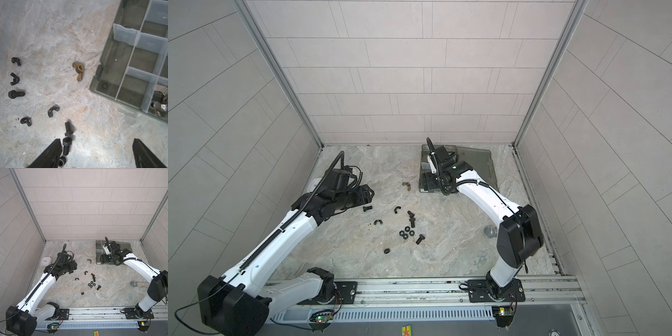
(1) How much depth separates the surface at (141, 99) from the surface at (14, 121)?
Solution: Taking the surface at (141, 99) as the reference, the surface at (14, 121) is farther away by 126 mm.
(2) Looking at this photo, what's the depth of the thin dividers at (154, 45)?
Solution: The thin dividers at (154, 45) lie at roughly 199 mm from the camera.
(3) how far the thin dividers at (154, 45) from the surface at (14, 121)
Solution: The actual distance between the thin dividers at (154, 45) and the surface at (14, 121) is close to 465 mm.
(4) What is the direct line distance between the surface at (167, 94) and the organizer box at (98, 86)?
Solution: The organizer box at (98, 86) lies at a distance from the surface at (167, 94) of about 171 mm.
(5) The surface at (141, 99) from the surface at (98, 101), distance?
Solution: Taking depth into account, the surface at (141, 99) and the surface at (98, 101) are 114 mm apart.
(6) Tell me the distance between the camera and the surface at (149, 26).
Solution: From the lens, the surface at (149, 26) is about 241 mm away.
